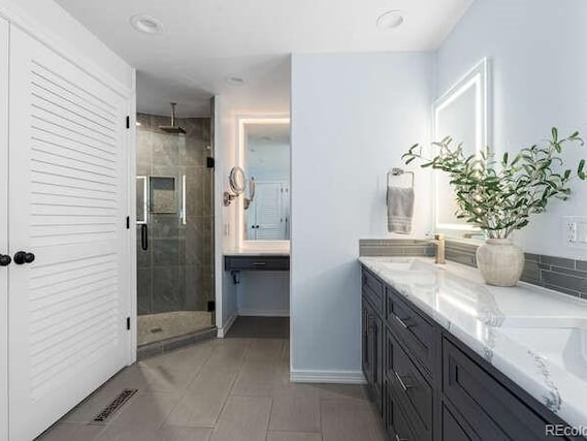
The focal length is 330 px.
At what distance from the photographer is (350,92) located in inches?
91.3

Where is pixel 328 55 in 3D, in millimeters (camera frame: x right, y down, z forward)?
(247, -1161, 2324)

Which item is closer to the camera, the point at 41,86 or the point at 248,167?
the point at 41,86

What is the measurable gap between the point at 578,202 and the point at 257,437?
5.80 feet

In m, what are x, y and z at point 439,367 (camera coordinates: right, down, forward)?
(0.44, 0.44, 0.99)

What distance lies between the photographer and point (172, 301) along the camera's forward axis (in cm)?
385

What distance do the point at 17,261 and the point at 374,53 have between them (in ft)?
7.96

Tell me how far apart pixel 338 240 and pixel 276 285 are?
1.77 metres

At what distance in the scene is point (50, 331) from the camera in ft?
5.84

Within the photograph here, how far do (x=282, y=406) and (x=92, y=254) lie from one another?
5.00ft

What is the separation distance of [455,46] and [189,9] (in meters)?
1.59

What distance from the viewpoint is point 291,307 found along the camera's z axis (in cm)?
236

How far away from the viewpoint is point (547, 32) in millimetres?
1265

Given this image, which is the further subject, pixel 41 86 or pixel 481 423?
pixel 41 86

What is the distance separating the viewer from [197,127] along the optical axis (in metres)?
3.88

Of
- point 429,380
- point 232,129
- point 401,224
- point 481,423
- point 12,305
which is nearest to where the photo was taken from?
point 481,423

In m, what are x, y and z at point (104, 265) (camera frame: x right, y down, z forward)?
(-1.29, 0.31, 2.25)

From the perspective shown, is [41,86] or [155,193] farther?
[155,193]

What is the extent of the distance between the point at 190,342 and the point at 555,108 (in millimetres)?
3018

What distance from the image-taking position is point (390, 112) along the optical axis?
2.31 metres

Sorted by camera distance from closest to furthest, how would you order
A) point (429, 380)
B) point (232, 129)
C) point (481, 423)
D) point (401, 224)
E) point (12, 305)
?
point (481, 423) < point (429, 380) < point (12, 305) < point (401, 224) < point (232, 129)

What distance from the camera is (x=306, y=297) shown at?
7.65ft

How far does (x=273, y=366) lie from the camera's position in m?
2.56
